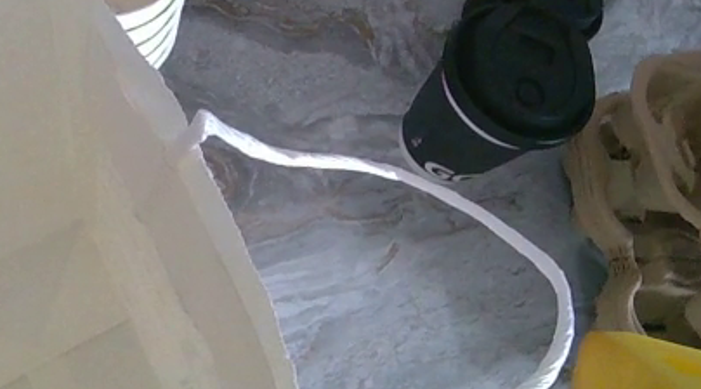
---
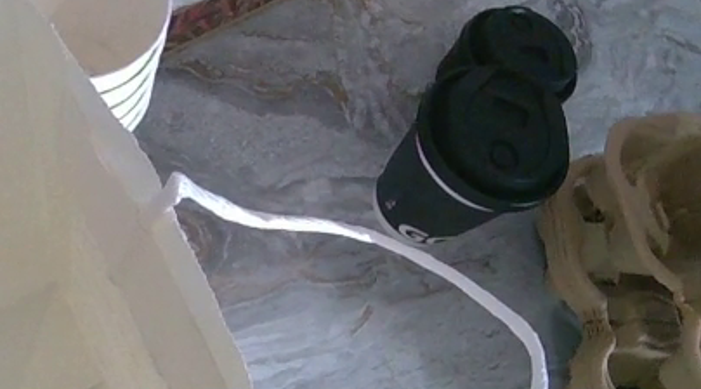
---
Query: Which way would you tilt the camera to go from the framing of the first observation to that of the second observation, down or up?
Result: up
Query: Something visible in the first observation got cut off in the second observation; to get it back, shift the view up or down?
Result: down
